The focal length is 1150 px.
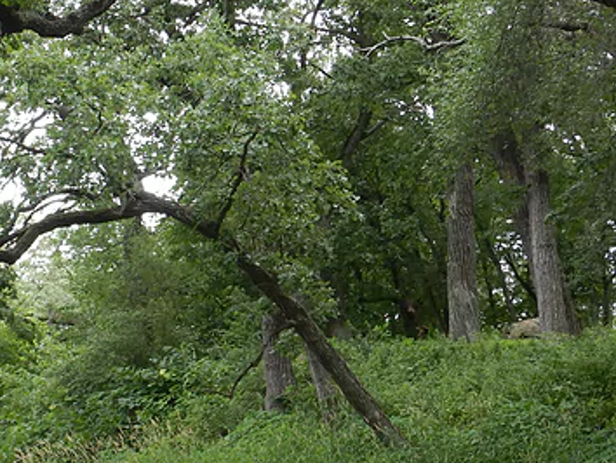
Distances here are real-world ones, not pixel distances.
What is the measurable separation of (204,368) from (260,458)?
269 inches

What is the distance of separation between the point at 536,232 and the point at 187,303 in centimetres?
771

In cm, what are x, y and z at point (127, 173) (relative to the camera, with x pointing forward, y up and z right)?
(1478, 76, -234)

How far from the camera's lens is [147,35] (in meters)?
16.8

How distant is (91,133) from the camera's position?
14.2m

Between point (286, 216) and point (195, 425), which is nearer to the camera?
point (286, 216)

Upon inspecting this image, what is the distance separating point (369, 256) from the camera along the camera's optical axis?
23.9 metres

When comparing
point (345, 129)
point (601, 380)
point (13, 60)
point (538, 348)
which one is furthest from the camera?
point (345, 129)

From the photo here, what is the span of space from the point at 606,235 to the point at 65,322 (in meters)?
17.8

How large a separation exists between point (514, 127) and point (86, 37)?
7278 mm

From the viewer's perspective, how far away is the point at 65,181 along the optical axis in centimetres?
1461

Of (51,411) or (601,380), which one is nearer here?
(601,380)

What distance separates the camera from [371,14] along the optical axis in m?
22.6

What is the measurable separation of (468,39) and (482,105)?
0.95 meters

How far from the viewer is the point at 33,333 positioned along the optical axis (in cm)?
2451

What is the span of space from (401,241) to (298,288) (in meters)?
10.6

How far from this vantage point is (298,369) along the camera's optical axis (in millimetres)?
23928

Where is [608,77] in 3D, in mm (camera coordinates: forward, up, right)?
(14228, 1853, 3573)

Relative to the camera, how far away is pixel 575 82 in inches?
573

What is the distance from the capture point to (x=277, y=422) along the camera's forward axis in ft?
64.6

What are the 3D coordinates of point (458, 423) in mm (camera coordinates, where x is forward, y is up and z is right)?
(16835, -2746, 2124)

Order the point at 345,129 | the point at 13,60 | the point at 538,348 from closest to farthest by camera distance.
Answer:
the point at 13,60 < the point at 538,348 < the point at 345,129
